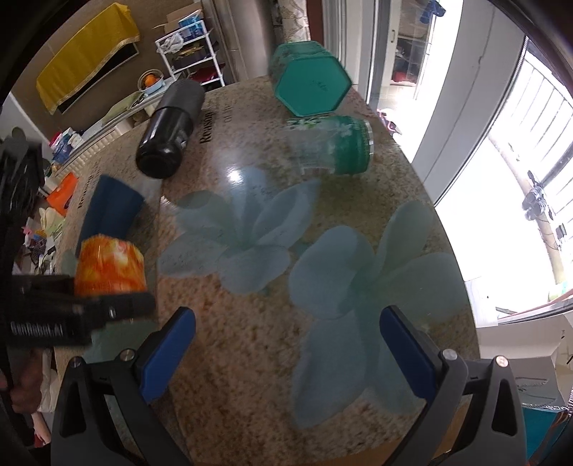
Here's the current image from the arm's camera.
Prompt: Calculate the distance from the blue cup at x=110, y=212 to the black bottle at x=168, y=132. In centimeters, please. Number only.
Response: 12.2

Prompt: Judging from the image, how far is the teal hexagonal tin at x=307, y=79 from the point at x=157, y=274? In centimeters, please. Number only.
Response: 29.9

Prompt: Where along the depth axis is the black bottle at x=168, y=132, counting from the camera? In centimeters, please. Number only.
Response: 22.4

Prompt: Find the distance between the teal hexagonal tin at x=307, y=79 and the camera. In centimeters, please. Number only.
Response: 22.2

Prompt: If I'm looking through this camera, how far away is the point at x=179, y=237? In centimeters, please. Number only.
Response: 23.0

Prompt: the depth at the point at x=413, y=151? In centimeters, please. Number only.
Response: 111.5

